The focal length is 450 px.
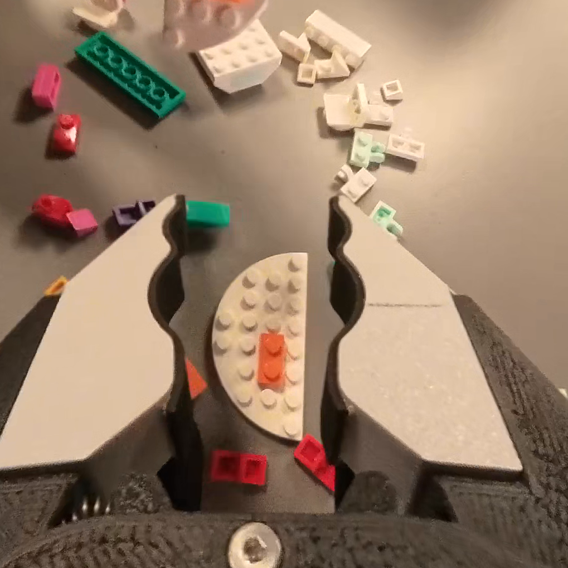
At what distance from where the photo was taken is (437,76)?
21.5cm

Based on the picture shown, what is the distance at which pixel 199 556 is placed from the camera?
0.053m

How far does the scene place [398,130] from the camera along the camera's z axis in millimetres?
200

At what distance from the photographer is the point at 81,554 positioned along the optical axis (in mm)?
52

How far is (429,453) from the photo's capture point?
6.8 centimetres

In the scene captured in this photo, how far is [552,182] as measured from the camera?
0.207m

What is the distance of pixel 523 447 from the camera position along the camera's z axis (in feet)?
0.228
